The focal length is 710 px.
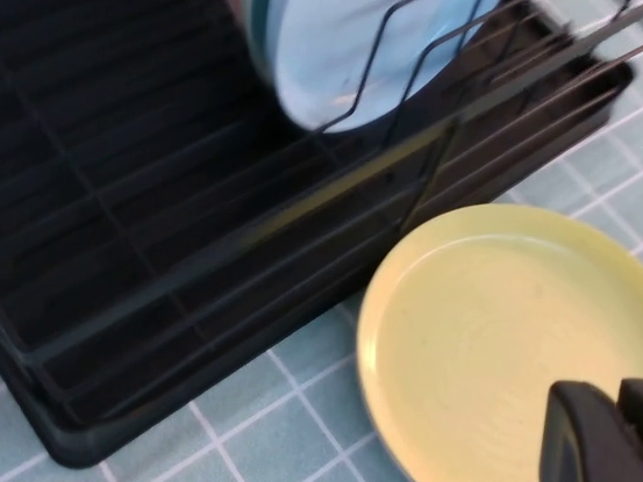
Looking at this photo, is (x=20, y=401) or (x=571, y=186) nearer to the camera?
(x=20, y=401)

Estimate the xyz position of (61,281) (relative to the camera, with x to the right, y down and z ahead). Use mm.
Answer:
(-140, 22, 386)

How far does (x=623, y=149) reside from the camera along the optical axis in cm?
53.1

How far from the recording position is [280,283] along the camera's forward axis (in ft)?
1.291

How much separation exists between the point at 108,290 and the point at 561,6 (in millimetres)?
430

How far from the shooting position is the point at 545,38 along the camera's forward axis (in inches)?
21.12

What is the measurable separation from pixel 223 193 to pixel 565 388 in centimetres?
34.6

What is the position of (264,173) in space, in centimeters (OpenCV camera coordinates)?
(-3.6, -4.3, 45.0)

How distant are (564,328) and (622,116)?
21.7 centimetres

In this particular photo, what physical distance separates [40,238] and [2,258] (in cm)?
2.2

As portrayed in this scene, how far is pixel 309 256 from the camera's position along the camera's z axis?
40.5cm

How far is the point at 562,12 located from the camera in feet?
1.906

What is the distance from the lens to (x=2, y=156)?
0.421 metres

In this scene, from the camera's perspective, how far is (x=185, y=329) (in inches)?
14.41

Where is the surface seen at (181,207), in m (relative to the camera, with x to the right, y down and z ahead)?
(-0.083, -0.020, 0.426)

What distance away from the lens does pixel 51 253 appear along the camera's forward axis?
39.4cm

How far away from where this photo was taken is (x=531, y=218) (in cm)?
43.7

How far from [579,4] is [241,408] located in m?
0.443

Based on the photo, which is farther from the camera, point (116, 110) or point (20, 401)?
point (116, 110)

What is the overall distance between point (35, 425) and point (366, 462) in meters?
0.163
